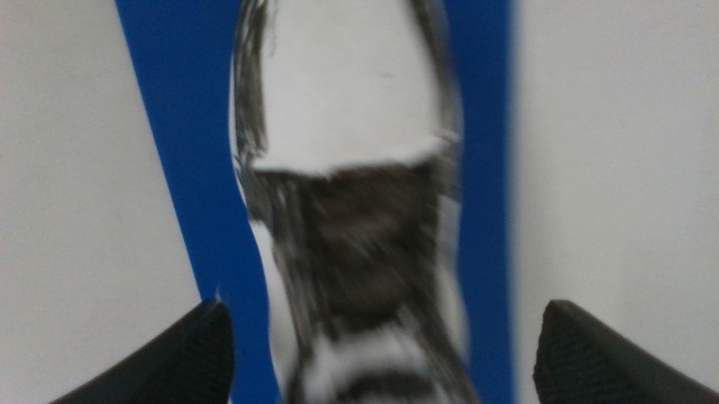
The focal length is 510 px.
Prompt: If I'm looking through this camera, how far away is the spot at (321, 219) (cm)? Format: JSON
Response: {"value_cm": 12.0}

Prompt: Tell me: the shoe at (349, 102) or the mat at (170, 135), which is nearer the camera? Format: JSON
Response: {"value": "shoe"}

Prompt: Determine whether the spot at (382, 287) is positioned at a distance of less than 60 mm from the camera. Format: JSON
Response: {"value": false}

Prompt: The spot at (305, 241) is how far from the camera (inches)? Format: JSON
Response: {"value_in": 4.8}

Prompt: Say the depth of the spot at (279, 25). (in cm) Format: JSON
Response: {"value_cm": 11.8}

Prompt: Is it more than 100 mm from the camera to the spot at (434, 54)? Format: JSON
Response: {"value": true}

